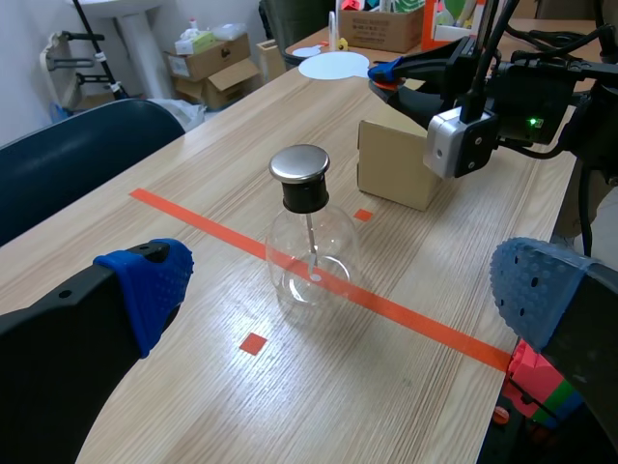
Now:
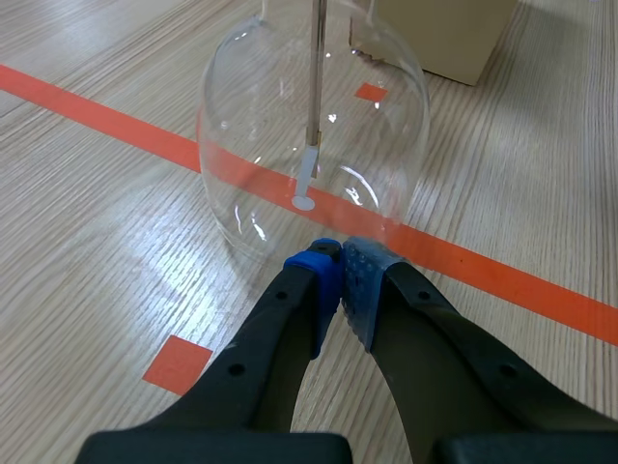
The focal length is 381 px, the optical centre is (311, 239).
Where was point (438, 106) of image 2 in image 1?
[399, 224]
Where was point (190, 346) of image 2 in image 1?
[258, 337]
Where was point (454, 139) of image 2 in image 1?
[402, 244]
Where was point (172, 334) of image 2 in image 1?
[251, 332]
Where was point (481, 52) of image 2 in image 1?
[422, 195]
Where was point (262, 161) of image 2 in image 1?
[297, 257]
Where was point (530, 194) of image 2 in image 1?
[436, 275]
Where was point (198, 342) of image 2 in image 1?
[262, 336]
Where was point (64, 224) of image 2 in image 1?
[207, 284]
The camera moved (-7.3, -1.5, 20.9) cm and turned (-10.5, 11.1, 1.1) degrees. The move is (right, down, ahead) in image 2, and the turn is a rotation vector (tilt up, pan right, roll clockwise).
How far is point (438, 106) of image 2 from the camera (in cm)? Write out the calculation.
Same point in image 1: (399, 224)
Lens distortion: small
Without the rotation = (399, 224) rotated by (10.5, -11.1, -1.1) degrees = (324, 153)
Parallax in x = 324 - 438 = -114 px
Pixels from centre = 324 - 311 = 13 px
Depth = (focal length * move right - pixels from centre * move ahead) / parallax = (381 * (-7.3) - 13 * 20.9) / (-114) = (-2781.3 - 271.7) / (-114) = -3053 / (-114) = 26.8 cm
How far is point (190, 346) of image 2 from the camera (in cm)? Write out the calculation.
Same point in image 1: (258, 337)
Lens distortion: small
Without the rotation = (258, 337) rotated by (10.5, -11.1, -1.1) degrees = (184, 269)
Parallax in y = 269 - 346 = -77 px
Pixels from centre = 269 - 239 = 30 px
Depth = (focal length * move down - pixels from centre * move ahead) / parallax = (381 * (-1.5) - 30 * 20.9) / (-77) = (-571.5 - 627) / (-77) = -1198.5 / (-77) = 15.6 cm
